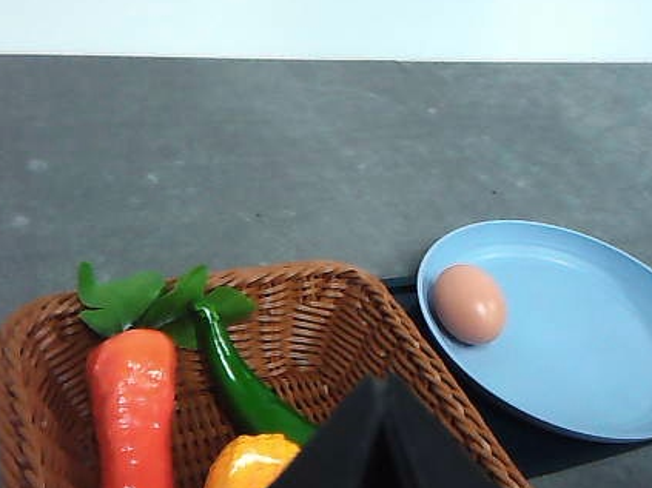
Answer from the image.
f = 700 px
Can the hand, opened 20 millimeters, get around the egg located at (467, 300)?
no
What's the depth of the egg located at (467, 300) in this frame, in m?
0.44 meters
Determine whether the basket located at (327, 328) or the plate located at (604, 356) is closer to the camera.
the basket
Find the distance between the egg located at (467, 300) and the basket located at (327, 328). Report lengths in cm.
9 centimeters
